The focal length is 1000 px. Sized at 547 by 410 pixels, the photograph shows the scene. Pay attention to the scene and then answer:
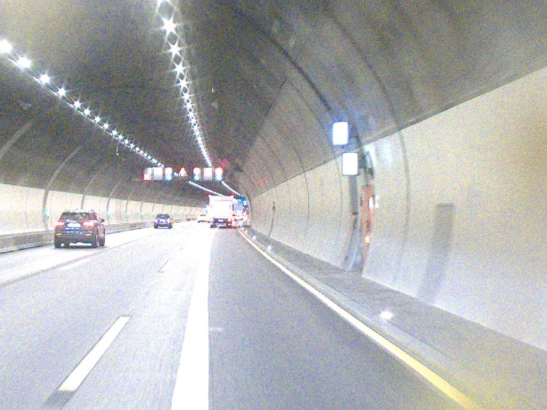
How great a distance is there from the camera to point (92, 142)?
76544 millimetres

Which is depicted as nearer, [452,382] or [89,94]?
[452,382]

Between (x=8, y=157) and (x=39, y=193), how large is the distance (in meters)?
15.0

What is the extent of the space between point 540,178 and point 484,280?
6.90 ft

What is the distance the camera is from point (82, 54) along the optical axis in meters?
43.6

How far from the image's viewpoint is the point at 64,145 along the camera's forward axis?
224 feet

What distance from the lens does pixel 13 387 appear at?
813 cm

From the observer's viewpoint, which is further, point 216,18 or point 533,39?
point 216,18

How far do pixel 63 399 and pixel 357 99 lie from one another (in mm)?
15822

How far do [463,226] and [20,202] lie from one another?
5377 cm

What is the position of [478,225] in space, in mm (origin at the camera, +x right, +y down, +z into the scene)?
(2970, 283, 14674)

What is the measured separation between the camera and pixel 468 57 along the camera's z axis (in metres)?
14.0

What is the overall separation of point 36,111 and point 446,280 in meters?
41.0

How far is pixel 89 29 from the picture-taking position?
38310mm

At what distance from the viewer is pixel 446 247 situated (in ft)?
53.5

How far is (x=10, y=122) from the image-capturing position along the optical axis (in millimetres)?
51620

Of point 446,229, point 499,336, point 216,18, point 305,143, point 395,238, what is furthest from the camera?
point 305,143

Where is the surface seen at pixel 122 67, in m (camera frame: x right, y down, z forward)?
(-7.24, -6.34, 47.81)

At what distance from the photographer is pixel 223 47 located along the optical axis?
3366 cm

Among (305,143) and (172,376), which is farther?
(305,143)

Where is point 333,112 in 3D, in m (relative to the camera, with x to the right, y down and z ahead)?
(1.58, -2.33, 26.53)

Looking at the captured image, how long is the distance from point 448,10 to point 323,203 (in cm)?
2118

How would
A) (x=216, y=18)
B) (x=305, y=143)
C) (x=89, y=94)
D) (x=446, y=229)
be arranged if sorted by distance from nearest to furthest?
1. (x=446, y=229)
2. (x=216, y=18)
3. (x=305, y=143)
4. (x=89, y=94)
